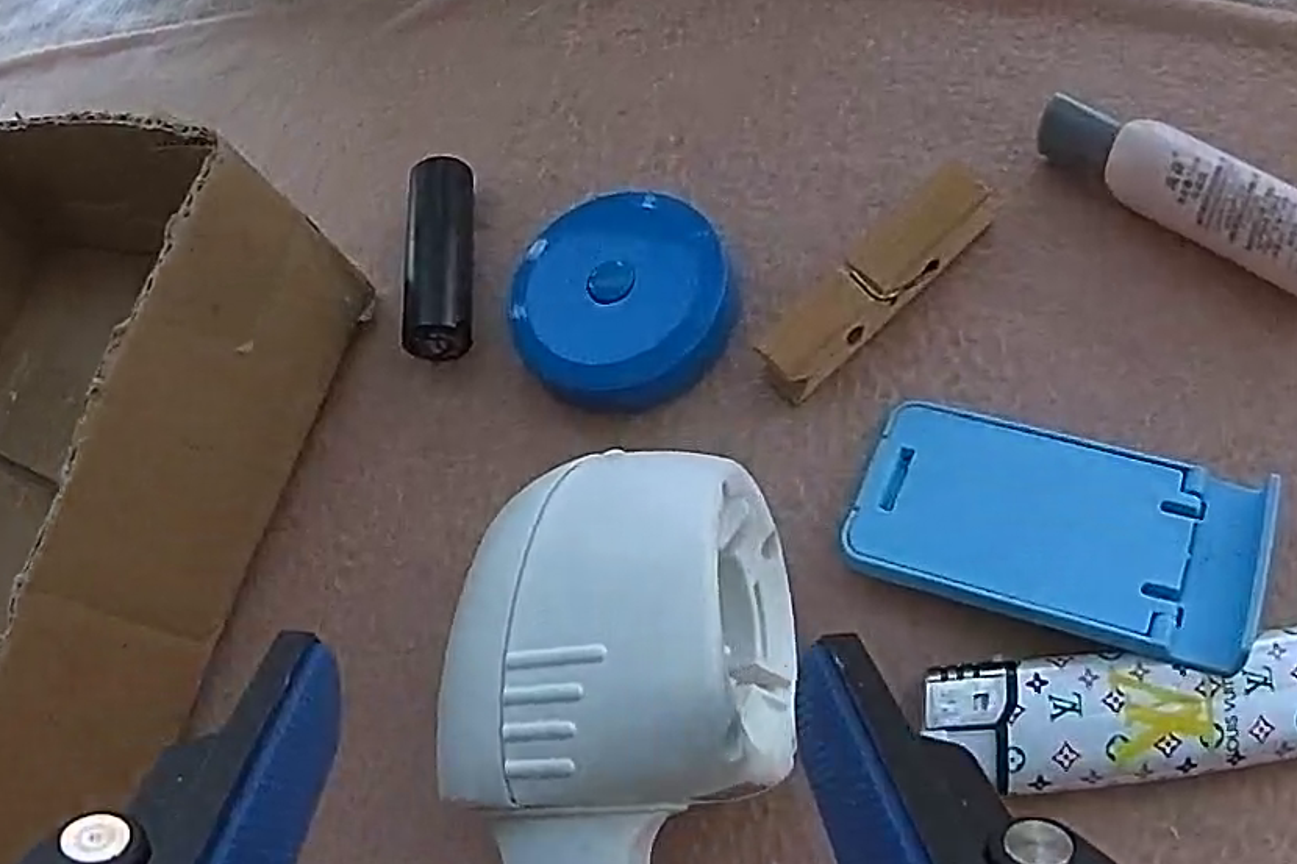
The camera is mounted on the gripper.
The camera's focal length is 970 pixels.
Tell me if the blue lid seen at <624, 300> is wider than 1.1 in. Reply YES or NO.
YES
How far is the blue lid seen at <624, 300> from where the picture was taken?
About 20.1 cm
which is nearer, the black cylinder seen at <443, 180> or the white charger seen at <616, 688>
The white charger
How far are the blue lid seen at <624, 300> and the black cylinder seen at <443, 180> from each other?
About 6.6 cm
